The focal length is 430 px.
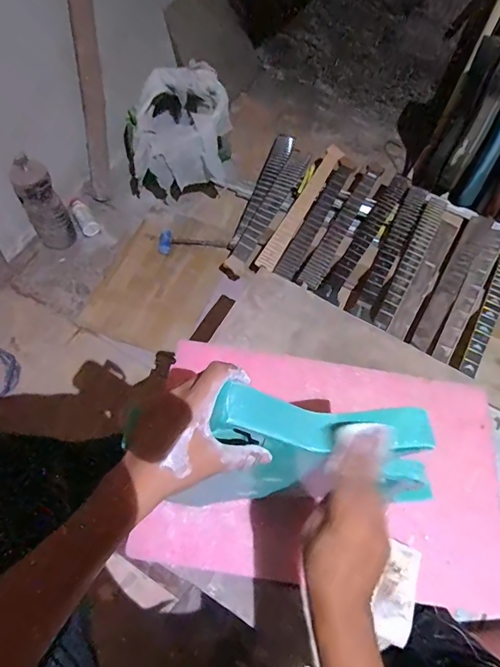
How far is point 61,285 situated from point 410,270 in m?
1.00

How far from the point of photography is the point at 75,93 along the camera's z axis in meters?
1.22

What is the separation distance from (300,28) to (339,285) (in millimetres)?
1021

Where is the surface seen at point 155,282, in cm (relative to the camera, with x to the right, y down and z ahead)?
(-28.6, -15.3, 129.3)

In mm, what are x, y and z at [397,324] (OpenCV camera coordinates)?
(402, -25, 1166)

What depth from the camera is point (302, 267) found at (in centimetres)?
124.3

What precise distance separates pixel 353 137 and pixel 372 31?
1.178 ft

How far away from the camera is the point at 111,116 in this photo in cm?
132.0

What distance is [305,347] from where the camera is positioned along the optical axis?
75.7cm

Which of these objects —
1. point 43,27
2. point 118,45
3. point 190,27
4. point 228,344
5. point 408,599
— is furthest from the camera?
point 190,27

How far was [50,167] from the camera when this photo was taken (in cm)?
129.2

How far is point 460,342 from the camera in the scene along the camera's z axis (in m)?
1.14

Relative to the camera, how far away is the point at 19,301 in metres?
1.18

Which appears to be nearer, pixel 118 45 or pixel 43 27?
pixel 43 27

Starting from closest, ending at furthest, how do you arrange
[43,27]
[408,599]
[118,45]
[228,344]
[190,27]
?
1. [408,599]
2. [228,344]
3. [43,27]
4. [118,45]
5. [190,27]

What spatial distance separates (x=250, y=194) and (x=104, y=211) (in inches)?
18.76

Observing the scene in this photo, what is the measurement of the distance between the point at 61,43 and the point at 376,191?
0.98m

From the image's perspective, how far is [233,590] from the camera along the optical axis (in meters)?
0.57

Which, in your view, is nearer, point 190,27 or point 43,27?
point 43,27

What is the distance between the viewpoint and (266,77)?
1618mm

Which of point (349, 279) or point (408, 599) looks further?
point (349, 279)

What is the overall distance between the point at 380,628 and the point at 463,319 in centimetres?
85.5

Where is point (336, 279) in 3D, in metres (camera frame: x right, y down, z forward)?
(0.249, -0.155, 1.231)
